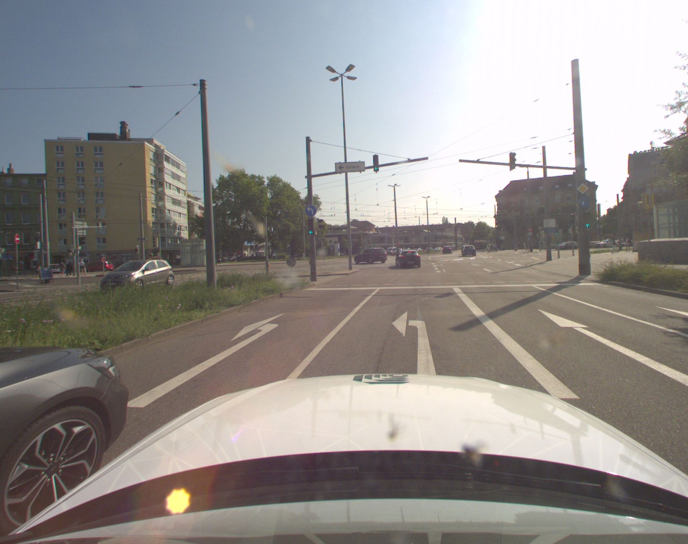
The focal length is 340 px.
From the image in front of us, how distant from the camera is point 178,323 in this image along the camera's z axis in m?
7.19

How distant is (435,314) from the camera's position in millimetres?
7698

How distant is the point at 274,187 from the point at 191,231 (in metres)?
21.0

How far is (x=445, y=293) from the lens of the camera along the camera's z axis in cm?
1128

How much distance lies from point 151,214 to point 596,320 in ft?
242

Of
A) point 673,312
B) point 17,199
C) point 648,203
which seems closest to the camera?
point 673,312

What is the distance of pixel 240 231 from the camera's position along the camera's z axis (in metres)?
76.7

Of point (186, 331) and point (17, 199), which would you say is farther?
point (17, 199)

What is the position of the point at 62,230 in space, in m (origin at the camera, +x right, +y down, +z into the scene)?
(-48.77, -7.47, 63.44)

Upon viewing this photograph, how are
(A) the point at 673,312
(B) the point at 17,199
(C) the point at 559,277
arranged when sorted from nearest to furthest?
(A) the point at 673,312
(C) the point at 559,277
(B) the point at 17,199

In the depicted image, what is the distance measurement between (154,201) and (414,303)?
71593 millimetres

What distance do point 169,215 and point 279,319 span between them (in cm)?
7248

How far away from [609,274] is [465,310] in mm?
9290

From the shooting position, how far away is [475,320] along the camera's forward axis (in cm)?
683

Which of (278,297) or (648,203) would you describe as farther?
(648,203)

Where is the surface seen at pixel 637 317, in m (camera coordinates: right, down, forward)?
(6.22, 0.96, 6.60)

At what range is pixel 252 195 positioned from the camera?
224ft

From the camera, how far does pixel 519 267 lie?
76.7ft

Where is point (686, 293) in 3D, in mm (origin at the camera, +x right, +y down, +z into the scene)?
(9780, 617, 8754)

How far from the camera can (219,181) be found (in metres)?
74.6

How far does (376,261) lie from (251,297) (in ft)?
88.1

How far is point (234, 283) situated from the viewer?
13.2 metres

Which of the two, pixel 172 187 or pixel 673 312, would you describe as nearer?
pixel 673 312
